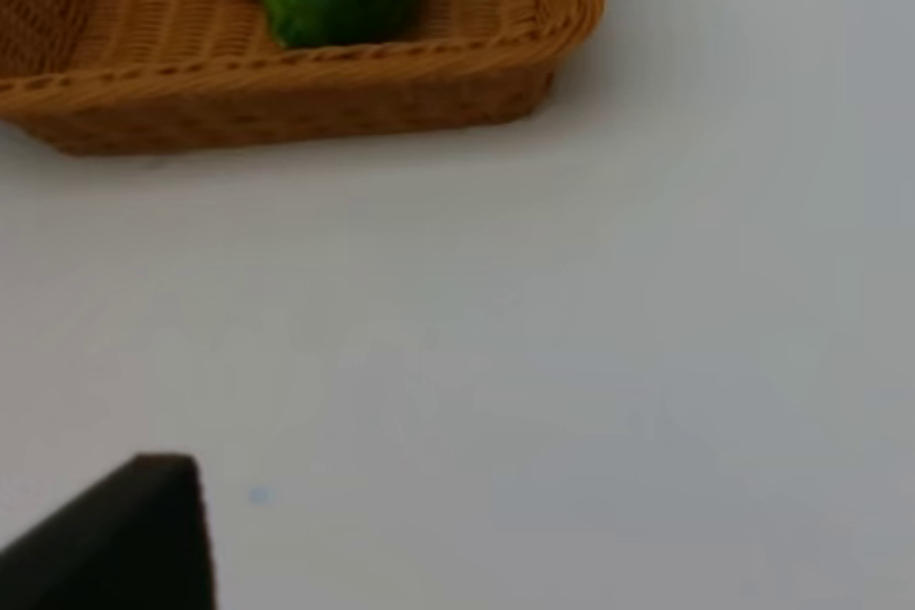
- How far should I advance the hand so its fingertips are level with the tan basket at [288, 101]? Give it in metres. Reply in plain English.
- The remaining forward travel before the fingers are even with the tan basket at [288, 101] is 0.385 metres.
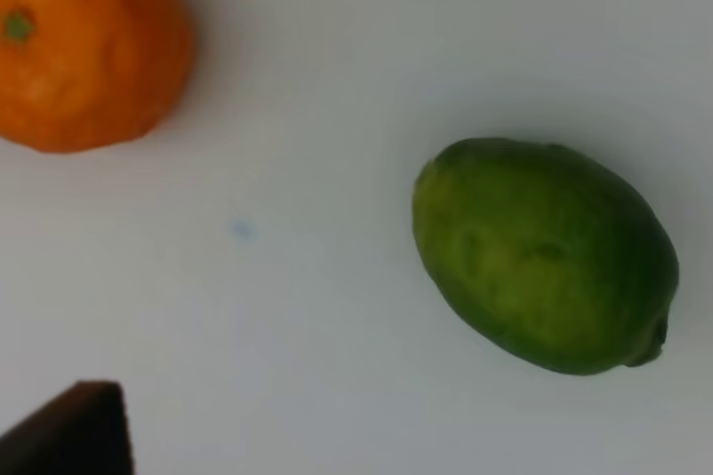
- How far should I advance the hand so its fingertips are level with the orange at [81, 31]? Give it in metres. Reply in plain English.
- The remaining forward travel before the fingers are even with the orange at [81, 31] is 0.142 metres.
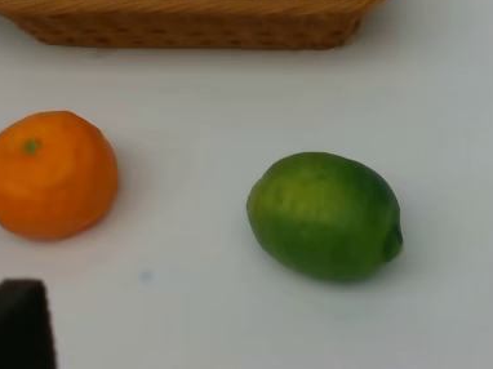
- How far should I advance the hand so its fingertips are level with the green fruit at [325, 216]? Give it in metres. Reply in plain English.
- The remaining forward travel before the fingers are even with the green fruit at [325, 216] is 0.238 metres.
